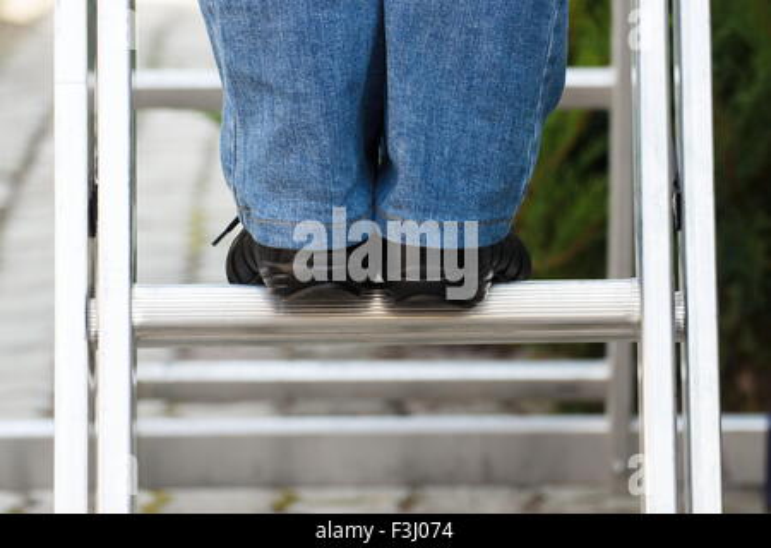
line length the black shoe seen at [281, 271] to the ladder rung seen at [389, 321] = 0.09 m
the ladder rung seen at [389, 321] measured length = 0.42 m
